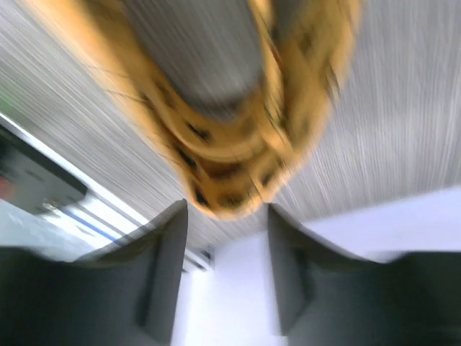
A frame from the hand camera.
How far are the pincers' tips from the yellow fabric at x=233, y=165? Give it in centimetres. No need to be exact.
4 centimeters
